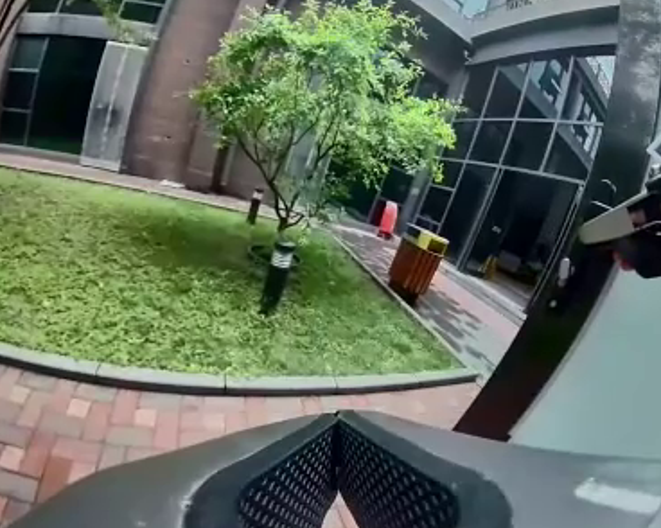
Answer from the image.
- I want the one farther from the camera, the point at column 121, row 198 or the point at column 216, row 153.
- the point at column 216, row 153
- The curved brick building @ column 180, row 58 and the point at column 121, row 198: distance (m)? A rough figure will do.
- About 3.3 m, straight-line.
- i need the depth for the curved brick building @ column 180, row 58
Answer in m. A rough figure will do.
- Somewhere near 4.1 m.
